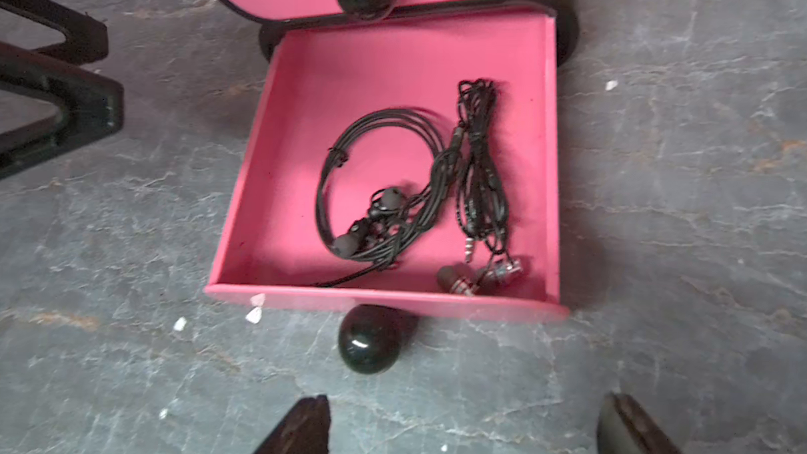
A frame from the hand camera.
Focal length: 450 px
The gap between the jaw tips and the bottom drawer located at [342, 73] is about 24 cm.
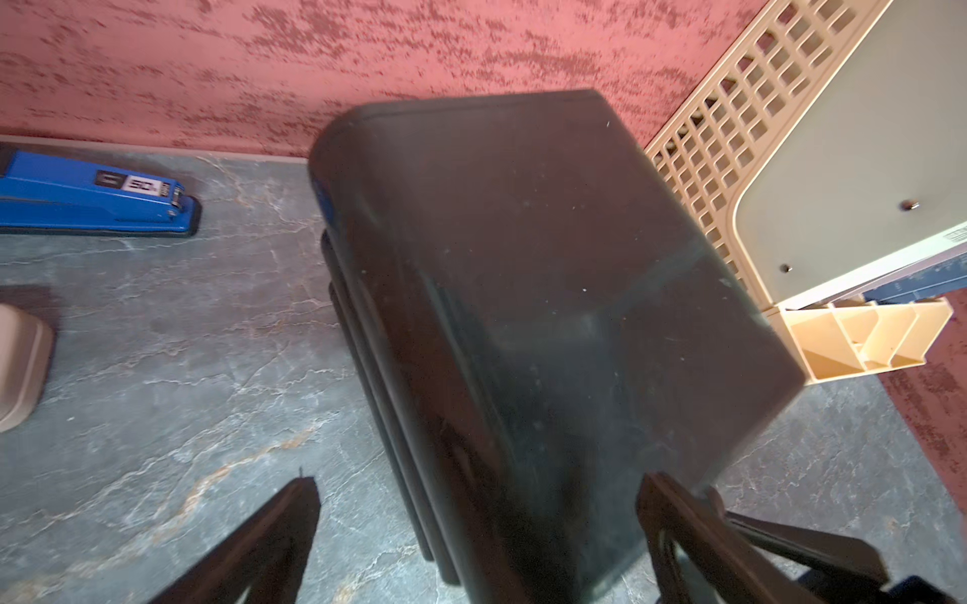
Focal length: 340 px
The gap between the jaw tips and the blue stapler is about 33 cm.
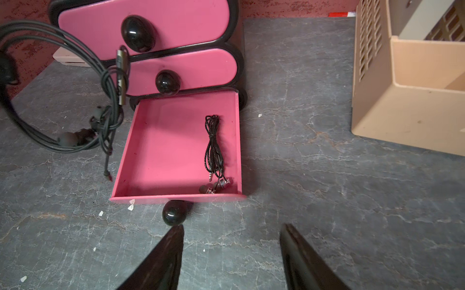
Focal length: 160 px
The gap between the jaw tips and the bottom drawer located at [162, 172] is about 19 cm.
